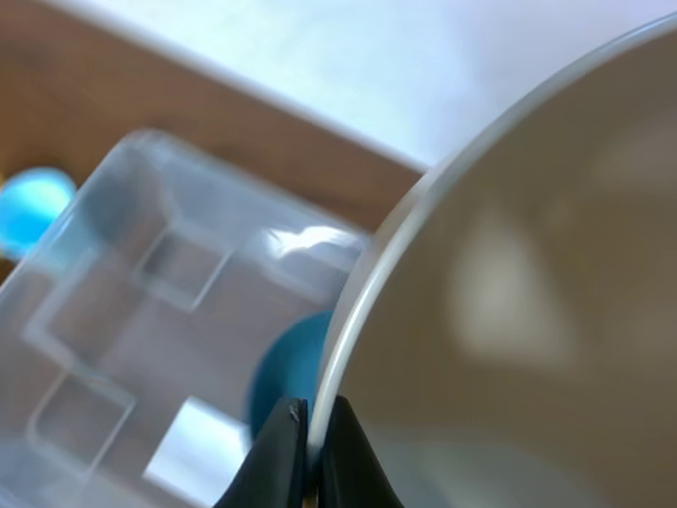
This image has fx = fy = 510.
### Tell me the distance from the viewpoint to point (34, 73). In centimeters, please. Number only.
58.6

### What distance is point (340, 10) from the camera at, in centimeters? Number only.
43.2

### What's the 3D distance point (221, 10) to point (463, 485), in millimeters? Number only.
506

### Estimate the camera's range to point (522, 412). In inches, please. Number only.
5.6

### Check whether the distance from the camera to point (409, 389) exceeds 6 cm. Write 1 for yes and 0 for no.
1

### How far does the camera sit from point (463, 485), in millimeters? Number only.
137

